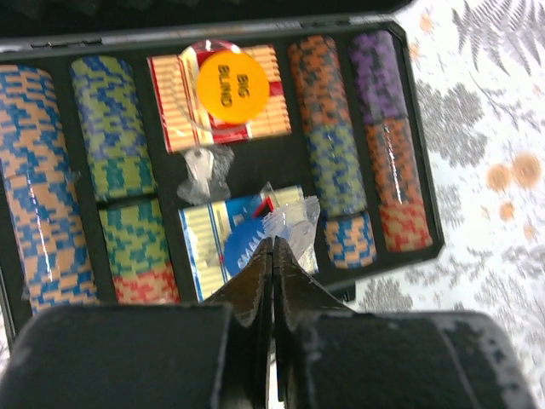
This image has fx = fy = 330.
**How long would a straight line from the poker chip at x=349, y=236 to the yellow BIG BLIND button at x=232, y=81 be? In cm, please. Round it. Don't use digits.**
Fourteen centimetres.

**Could you tell me the width of the yellow BIG BLIND button? In cm, please. Round it. Don't use digits.**
Five centimetres.

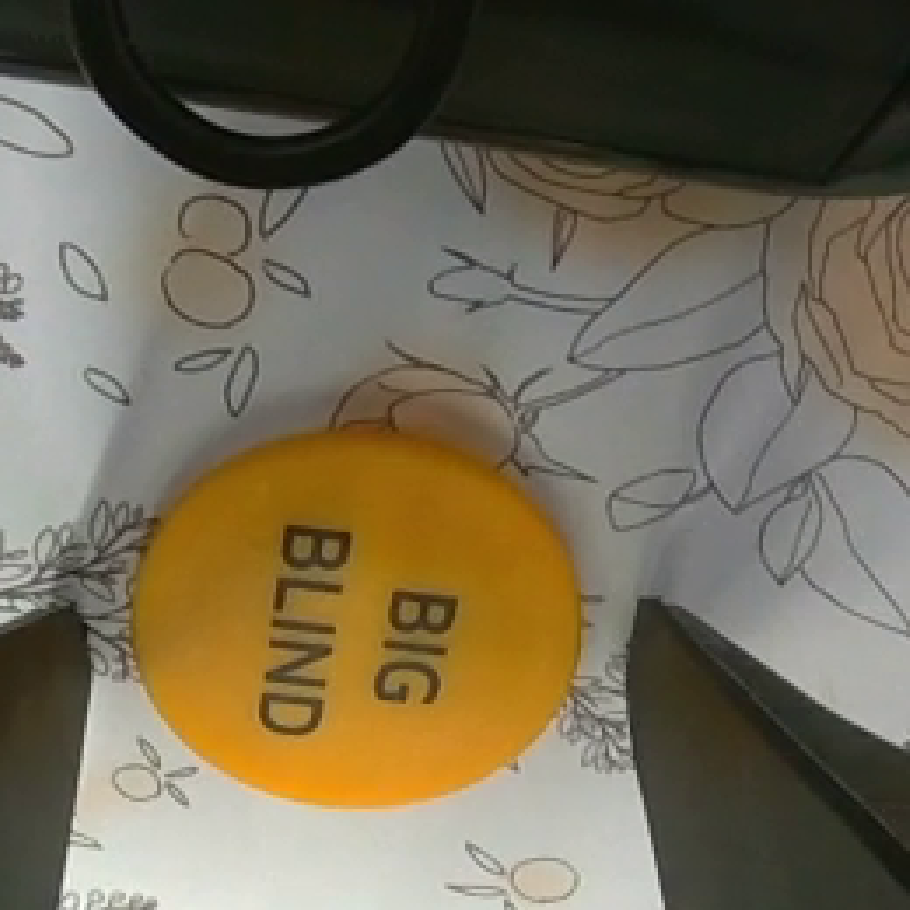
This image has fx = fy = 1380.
**Could you tell me the width of the orange BIG BLIND button? In cm, please. Round it. Don't use digits.**
Five centimetres.

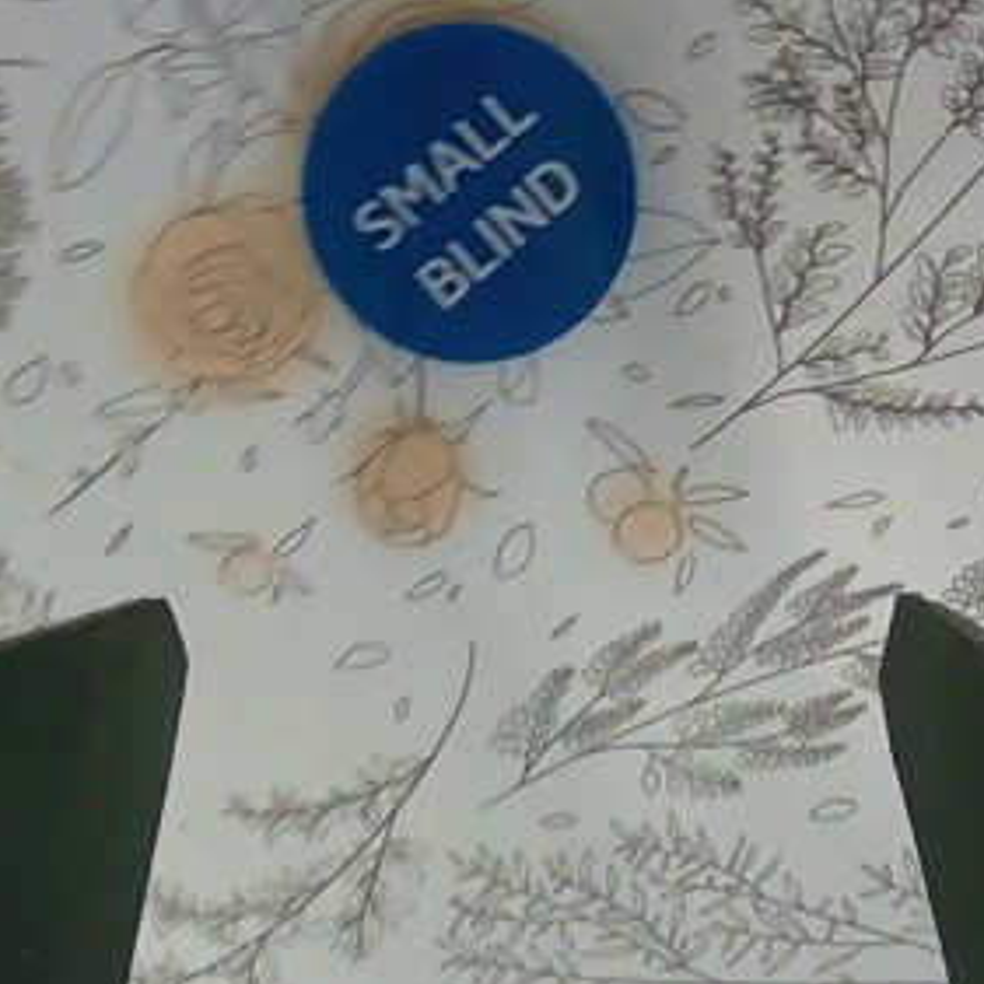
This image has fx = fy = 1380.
**Could you tell me the width of the blue small blind button? In cm, please. Round it. Don't use digits.**
Five centimetres.

